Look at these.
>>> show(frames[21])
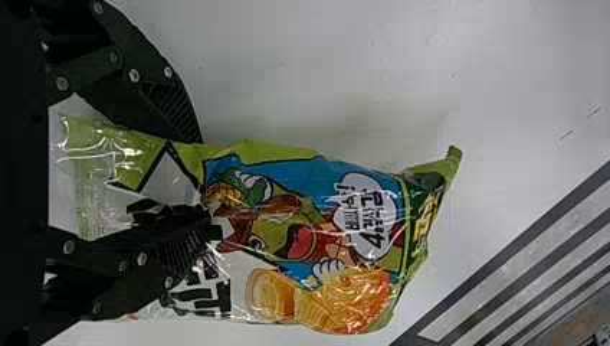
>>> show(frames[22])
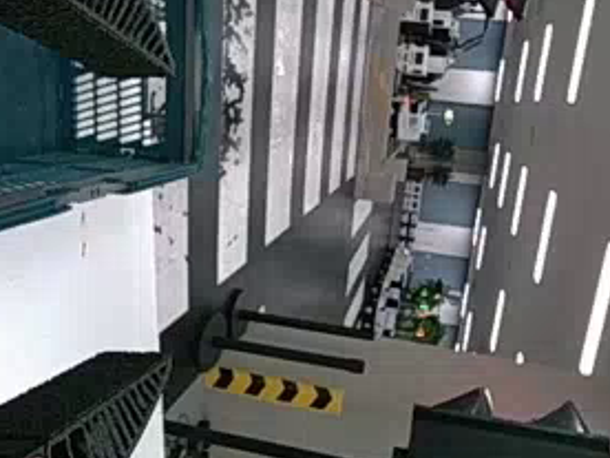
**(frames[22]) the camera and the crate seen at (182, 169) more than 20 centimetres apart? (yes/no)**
Yes.

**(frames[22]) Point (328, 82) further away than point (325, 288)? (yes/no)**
No.

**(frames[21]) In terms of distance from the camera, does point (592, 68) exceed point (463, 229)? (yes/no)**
No.

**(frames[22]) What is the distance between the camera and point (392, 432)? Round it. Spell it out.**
Two hundred fifty-three centimetres.

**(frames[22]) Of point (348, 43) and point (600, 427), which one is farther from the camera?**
Point (348, 43).

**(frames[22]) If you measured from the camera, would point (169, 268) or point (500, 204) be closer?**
Point (169, 268).

